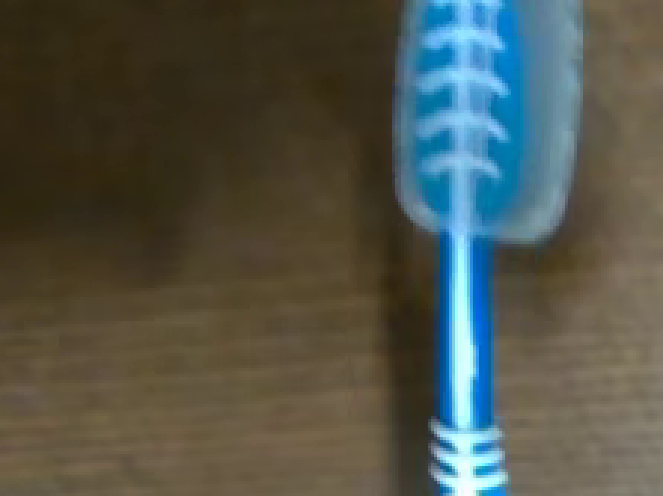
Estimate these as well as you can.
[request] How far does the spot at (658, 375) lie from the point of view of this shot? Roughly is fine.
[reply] The camera is separated from the spot at (658, 375) by 0.13 m.
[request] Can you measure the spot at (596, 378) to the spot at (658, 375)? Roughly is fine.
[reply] The spot at (658, 375) lies at a distance from the spot at (596, 378) of about 0.01 m.
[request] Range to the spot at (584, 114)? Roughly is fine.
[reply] The spot at (584, 114) has a depth from the camera of 0.13 m.
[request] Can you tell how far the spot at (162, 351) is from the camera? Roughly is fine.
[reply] Seen from the camera, the spot at (162, 351) lies at a depth of 0.14 m.
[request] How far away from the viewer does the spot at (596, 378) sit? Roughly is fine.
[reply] From where the picture was taken, the spot at (596, 378) is about 0.13 m away.
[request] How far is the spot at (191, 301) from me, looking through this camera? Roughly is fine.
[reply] Along the camera's viewing axis, the spot at (191, 301) is 0.14 m out.
